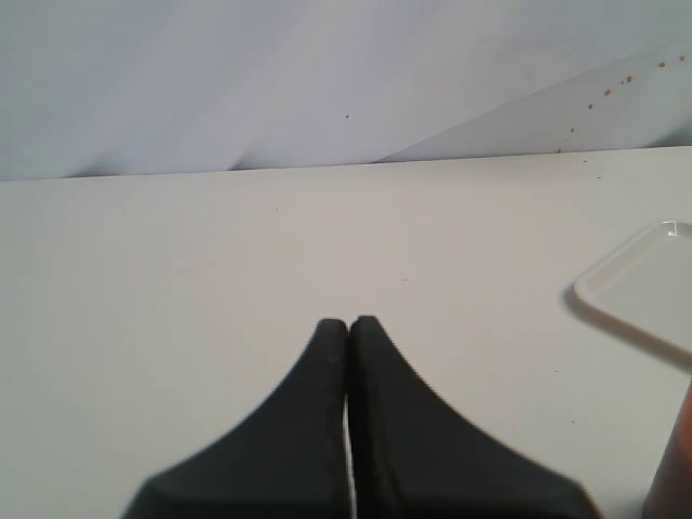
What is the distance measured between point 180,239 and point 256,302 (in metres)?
0.149

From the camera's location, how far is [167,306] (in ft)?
1.512

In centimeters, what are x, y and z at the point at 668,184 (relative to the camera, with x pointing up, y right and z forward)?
(5.8, 36.9, 61.1)

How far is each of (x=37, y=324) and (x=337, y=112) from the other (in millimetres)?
404

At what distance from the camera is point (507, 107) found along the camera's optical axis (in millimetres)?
675

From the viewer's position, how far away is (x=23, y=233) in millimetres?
588

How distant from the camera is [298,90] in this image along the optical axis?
2.136ft

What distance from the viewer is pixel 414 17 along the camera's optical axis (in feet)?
1.995

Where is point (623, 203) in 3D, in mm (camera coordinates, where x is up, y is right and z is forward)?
(34, 300, 576)

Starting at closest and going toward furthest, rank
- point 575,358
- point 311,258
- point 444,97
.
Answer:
point 575,358
point 311,258
point 444,97

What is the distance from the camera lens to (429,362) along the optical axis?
1.264 feet

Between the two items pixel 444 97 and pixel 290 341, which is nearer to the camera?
pixel 290 341

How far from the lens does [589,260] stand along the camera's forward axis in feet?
1.604

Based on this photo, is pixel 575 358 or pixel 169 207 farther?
pixel 169 207

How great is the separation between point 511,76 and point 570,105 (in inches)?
3.54

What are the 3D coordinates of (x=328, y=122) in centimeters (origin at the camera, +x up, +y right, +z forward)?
(14.3, -2.0, 67.7)

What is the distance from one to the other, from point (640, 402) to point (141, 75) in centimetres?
59.7

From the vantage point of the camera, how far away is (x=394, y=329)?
0.419 meters

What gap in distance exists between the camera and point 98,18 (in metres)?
0.595

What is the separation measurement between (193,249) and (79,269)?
0.107 metres

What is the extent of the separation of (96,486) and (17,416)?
0.093 metres

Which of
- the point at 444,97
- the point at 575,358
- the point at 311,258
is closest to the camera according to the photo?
the point at 575,358
